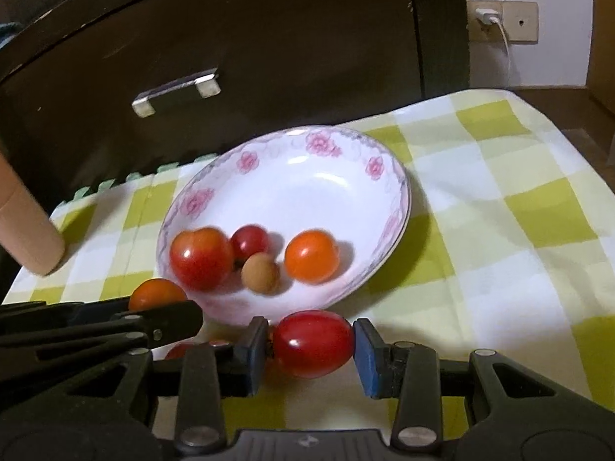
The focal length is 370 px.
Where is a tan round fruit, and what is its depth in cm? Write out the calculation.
Position in the image: (260, 272)
Edge pixels: (258, 293), (262, 252)
Apparent span = sqrt((262 - 258)^2 + (293 - 252)^2) = 41 px
Actual span ≈ 2.6 cm
Distance = focal length * actual span / apparent span = 370 * 2.6 / 41 = 23.5 cm
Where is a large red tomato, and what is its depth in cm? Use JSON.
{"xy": [200, 258], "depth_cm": 22.1}
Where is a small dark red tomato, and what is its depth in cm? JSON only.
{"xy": [251, 242], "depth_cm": 24.5}
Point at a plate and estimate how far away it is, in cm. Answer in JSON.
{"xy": [296, 198], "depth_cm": 29.2}
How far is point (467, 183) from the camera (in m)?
0.260
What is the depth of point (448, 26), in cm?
26.7
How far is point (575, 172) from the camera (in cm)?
22.5
